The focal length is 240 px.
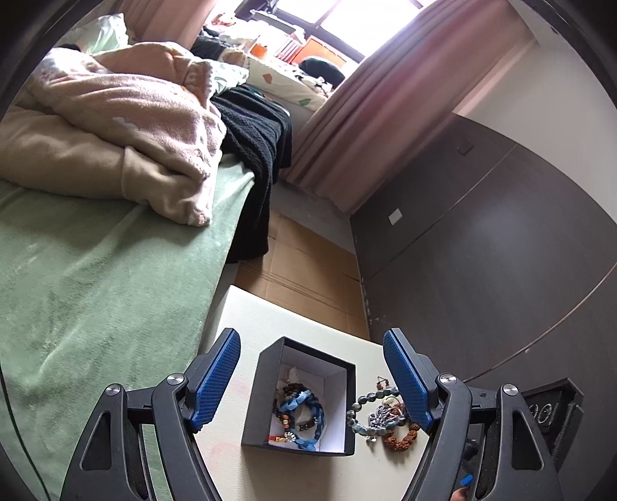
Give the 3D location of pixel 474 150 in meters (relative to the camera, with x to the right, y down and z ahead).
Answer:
(0.882, -0.635, 0.935)

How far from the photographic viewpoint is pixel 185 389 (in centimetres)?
6.8

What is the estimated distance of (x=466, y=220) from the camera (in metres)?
0.881

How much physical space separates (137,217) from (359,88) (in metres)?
1.355

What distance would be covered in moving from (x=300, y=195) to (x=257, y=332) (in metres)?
1.425

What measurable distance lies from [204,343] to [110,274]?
0.469 feet

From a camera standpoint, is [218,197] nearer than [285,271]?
Yes

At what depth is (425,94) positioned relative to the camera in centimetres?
105.5

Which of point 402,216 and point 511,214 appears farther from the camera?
point 402,216

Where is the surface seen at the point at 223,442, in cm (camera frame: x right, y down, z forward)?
(-8.6, 17.3, 17.5)

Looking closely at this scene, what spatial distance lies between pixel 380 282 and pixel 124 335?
1.190 metres

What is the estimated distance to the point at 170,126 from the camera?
0.275 meters

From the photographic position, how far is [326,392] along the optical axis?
0.921 ft

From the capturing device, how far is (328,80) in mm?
1203

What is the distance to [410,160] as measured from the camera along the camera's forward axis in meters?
1.392

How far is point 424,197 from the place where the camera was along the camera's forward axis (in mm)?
1175

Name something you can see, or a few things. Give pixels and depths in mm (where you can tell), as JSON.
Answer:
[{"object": "bed", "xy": [96, 278]}, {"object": "rumpled pink blanket", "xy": [127, 127]}, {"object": "black throw", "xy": [255, 154], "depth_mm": 538}]

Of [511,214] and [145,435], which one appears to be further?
[511,214]
